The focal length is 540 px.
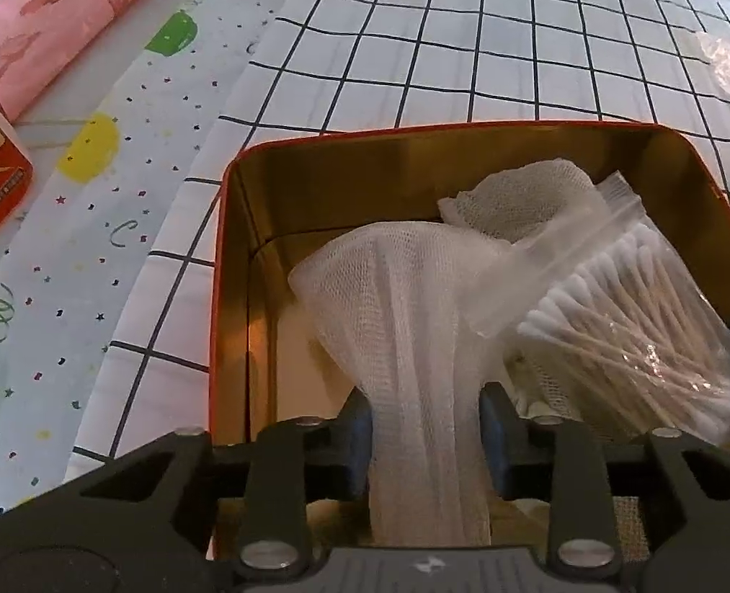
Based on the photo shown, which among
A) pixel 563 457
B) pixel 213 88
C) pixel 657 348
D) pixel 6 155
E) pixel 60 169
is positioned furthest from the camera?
pixel 213 88

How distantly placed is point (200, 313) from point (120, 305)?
0.04 metres

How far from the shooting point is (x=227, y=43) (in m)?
0.33

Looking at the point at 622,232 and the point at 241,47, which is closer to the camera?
the point at 622,232

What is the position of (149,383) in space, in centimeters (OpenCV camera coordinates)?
(-8.6, 3.5, 20.1)

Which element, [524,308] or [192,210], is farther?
[192,210]

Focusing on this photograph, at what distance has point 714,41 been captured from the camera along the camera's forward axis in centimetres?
33.5

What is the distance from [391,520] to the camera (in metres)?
0.13

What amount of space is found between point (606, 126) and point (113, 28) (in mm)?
366

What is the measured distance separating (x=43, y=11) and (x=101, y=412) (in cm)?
37.6

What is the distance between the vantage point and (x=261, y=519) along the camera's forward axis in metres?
0.07

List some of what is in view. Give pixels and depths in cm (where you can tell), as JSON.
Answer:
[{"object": "white gauze net", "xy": [404, 306]}, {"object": "red tin", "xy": [232, 247], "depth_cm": 17.5}, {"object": "beige gauze wad", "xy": [528, 197], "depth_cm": 19.5}]

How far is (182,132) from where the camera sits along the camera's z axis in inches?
11.21

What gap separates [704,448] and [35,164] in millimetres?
344

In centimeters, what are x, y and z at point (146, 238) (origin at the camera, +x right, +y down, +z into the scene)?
(-10.6, -2.7, 24.6)

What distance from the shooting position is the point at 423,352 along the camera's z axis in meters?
0.14

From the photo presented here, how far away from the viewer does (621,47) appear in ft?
1.06

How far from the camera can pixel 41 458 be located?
189 mm
